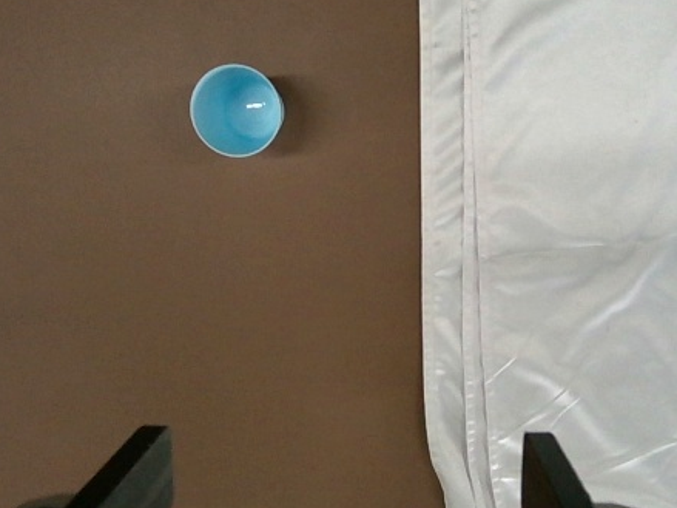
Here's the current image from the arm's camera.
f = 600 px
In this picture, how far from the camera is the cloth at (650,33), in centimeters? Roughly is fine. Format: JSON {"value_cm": 57}
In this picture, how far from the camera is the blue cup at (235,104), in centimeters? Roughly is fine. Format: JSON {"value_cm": 58}
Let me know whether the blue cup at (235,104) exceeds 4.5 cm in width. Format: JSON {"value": true}
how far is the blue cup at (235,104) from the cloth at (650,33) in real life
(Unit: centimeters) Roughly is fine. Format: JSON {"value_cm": 40}
